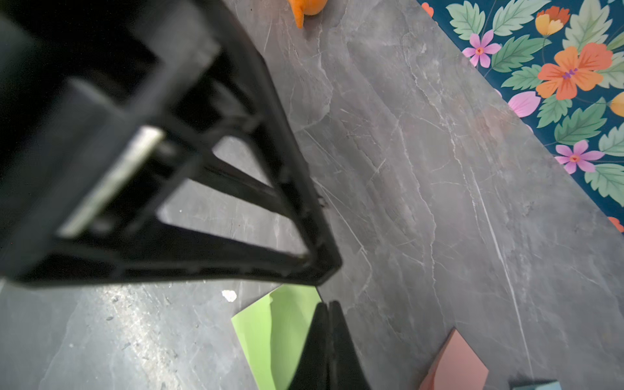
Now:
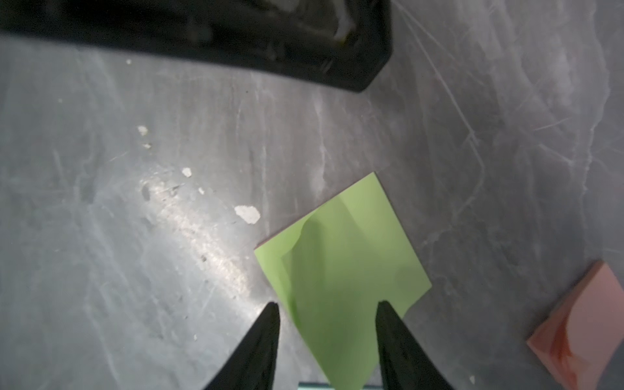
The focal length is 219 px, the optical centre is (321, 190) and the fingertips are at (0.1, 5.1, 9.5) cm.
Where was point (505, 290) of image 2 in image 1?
[395, 351]
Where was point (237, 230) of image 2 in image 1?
[221, 306]
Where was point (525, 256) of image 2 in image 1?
[405, 325]
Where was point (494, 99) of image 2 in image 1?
[373, 228]
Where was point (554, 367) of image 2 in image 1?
out of view
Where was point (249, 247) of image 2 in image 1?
[227, 316]
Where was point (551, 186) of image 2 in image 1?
[413, 278]
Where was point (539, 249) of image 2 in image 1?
[413, 320]
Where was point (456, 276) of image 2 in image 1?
[360, 340]
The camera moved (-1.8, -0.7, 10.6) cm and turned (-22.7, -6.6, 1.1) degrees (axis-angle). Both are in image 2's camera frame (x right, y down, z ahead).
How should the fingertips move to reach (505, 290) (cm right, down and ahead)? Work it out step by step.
Same point in image 1: (395, 351)
Lens distortion: small
With the camera's turn undone = (395, 351) rotated by (22.7, 6.6, -1.1) degrees = (411, 245)
Shift in x = 411 − 505 = -94 px
Pixels from centre = 411 − 321 = 90 px
Depth = (focal length × move right − pixels from centre × move ahead) ÷ shift = (219 × (-1.8) − 90 × 10.6) ÷ (-94) = (-394.2 − 954) ÷ (-94) = -1348.2 ÷ (-94) = 14.3 cm
Right of the camera ≈ 12.0 cm
Down from the camera ≈ 6.2 cm
Offset = (right, down, depth) − fingertips = (12.0, 6.2, 14.3) − (0.1, 5.1, 9.5) = (11.9, 1.1, 4.8) cm
Between the fingers? no
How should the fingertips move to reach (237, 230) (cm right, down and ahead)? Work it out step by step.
Same point in image 1: (221, 306)
Lens distortion: small, but non-square pixels can throw off triangulation
Depth ≈ 11.7 cm
Right of the camera = (x − centre x) × depth ÷ focal length = (237 − 321) × 11.7 ÷ 219 = -4.5 cm
Down from the camera = (y − centre y) × depth ÷ focal length = (230 − 190) × 11.7 ÷ 219 = 2.1 cm
Offset = (right, down, depth) − fingertips = (-4.5, 2.1, 11.7) − (0.1, 5.1, 9.5) = (-4.6, -3.0, 2.2) cm
Between the fingers? no
